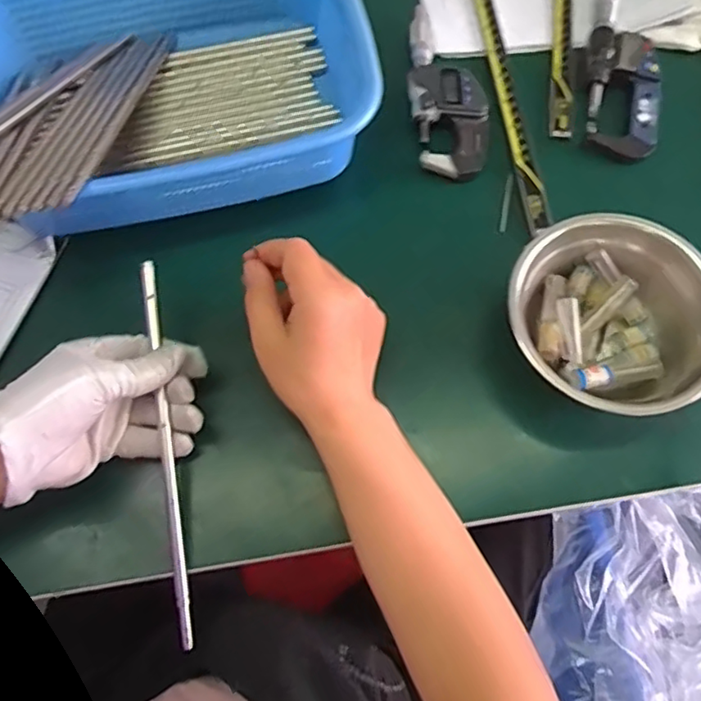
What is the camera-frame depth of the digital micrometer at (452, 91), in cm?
47.3
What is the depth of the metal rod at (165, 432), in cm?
35.9
